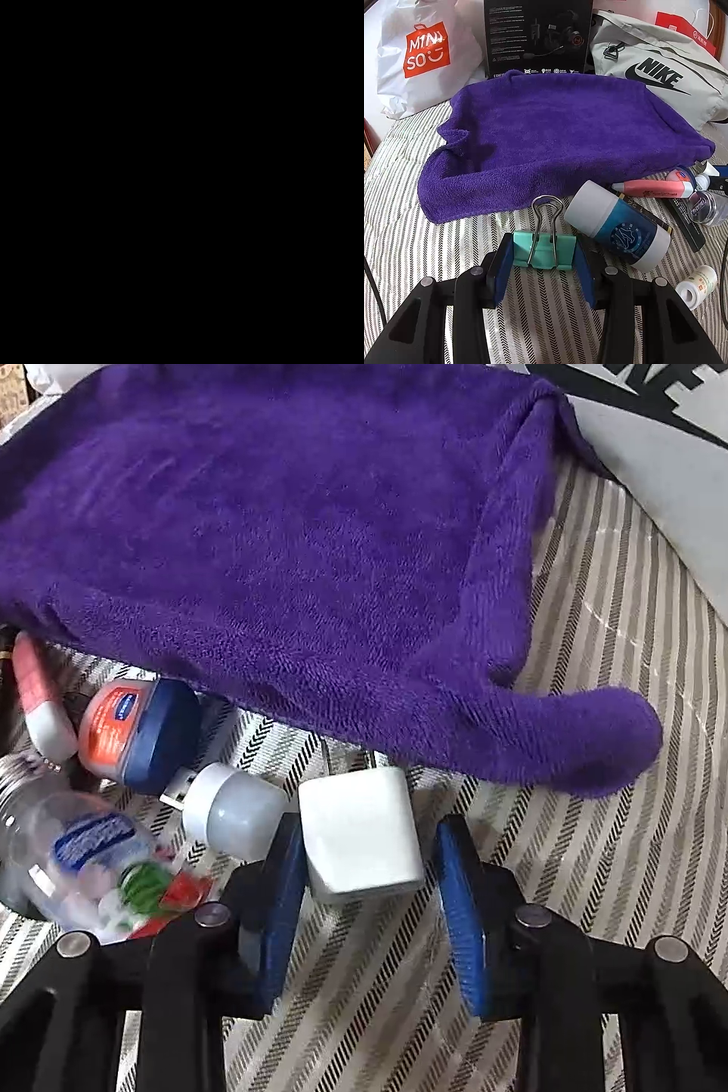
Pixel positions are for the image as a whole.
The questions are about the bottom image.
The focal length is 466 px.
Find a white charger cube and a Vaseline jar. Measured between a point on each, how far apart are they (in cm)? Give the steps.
White charger cube: pixel (363, 834), depth ≈ 10.3 cm
Vaseline jar: pixel (139, 728), depth ≈ 12.2 cm
Difference across the image ≈ 6.9 cm
Depth difference = 12.2 - 10.3 = 1.9 cm
Straight-line distance = √(difference across the image² + depth difference²) = √(6.9² + 1.9²) = 7.2 cm
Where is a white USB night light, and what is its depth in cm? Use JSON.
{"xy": [232, 808], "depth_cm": 11.1}
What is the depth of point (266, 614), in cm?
15.6
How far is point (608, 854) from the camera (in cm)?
12.0
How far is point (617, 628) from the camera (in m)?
0.158
